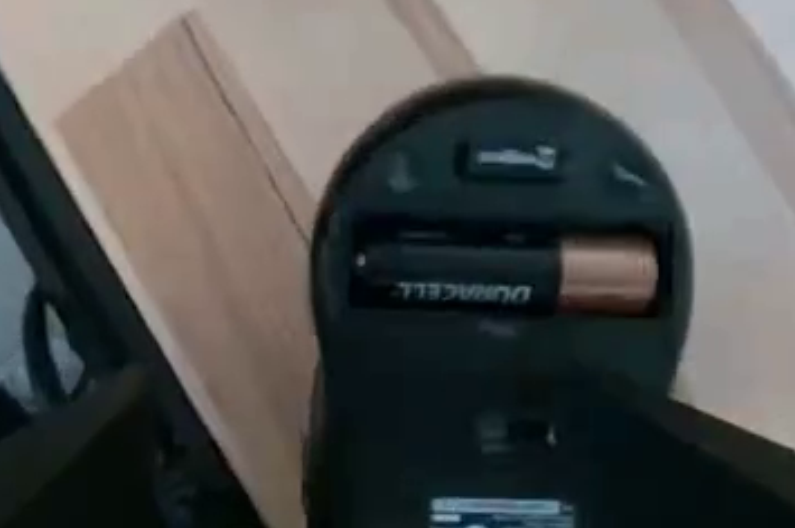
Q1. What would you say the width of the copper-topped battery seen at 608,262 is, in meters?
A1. 0.014

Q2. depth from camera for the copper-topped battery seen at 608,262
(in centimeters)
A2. 10.3

